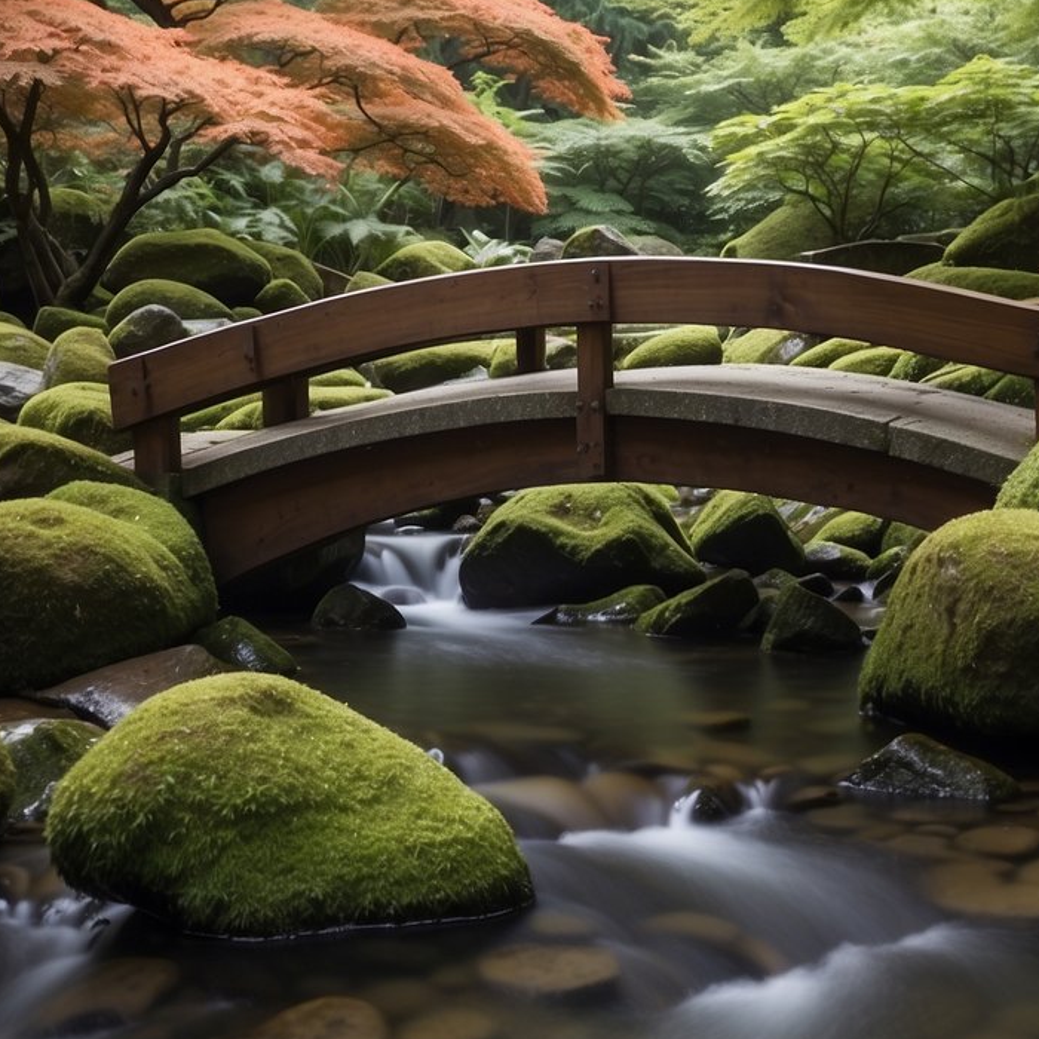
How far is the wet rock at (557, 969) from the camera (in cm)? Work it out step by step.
Edges: (477, 968), (619, 968)
Real size ≈ 34.6 cm
Size in the image = 619 − 477 = 142 px
Focal length ≈ 1400 px
Distance from the camera = focal length × real size ÷ size in the image = 1400 × 34.6 ÷ 142 = 341.1 cm
